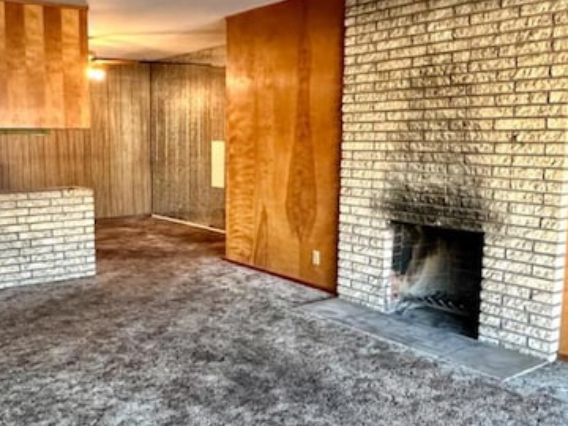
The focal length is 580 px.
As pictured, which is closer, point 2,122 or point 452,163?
point 452,163

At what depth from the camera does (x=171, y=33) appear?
6973mm

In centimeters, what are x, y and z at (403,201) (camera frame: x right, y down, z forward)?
(90, -9, 465)

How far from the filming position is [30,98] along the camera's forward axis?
5271 mm

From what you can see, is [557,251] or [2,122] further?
[2,122]

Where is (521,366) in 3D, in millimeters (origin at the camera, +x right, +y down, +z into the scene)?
(1427, 939, 3770)

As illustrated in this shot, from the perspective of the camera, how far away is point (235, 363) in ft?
11.9

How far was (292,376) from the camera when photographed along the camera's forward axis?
11.4 feet

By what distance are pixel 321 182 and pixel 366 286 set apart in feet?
3.53

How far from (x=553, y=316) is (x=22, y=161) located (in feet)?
23.7

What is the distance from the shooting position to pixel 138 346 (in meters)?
3.84

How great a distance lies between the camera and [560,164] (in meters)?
3.77

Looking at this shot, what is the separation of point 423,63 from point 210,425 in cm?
302

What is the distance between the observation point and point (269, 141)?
5.95m

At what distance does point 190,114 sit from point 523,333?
19.7 ft

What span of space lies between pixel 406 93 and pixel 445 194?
84cm

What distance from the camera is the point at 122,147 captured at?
940 centimetres

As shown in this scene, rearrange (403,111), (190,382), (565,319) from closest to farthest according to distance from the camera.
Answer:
(190,382) < (565,319) < (403,111)

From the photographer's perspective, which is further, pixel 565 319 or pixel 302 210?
pixel 302 210

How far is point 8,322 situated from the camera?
4219 mm

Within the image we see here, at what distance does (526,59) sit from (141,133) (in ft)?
22.8

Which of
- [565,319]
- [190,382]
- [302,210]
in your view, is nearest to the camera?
[190,382]

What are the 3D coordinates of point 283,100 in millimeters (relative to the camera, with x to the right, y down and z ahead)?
(-22, -1113, 5750)
